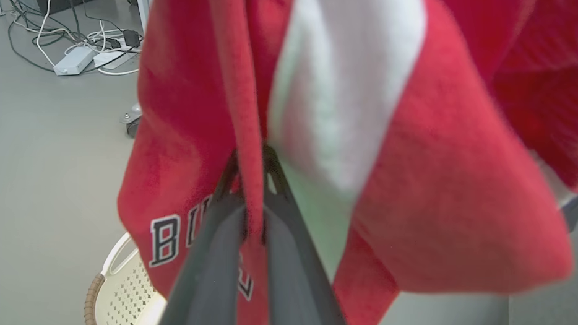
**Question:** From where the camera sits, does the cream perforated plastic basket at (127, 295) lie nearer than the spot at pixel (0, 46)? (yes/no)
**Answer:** yes

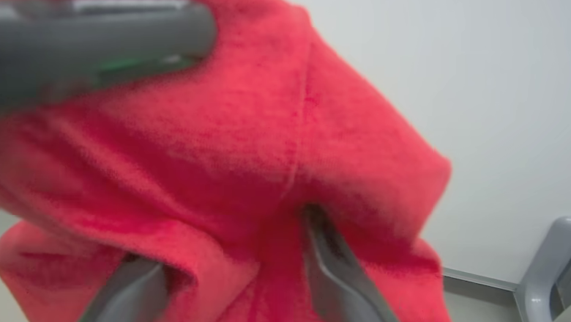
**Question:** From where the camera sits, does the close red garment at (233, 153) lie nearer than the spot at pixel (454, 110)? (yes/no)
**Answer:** yes

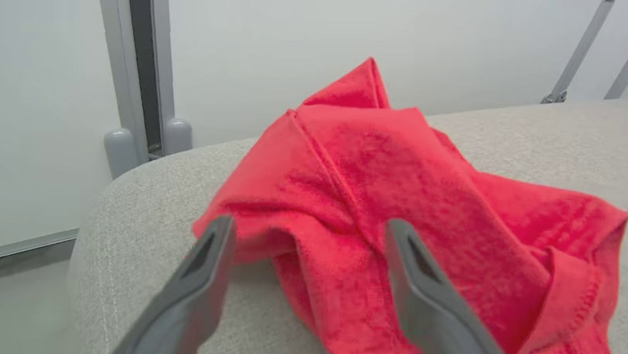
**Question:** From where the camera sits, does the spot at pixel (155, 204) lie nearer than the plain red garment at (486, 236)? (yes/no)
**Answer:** no

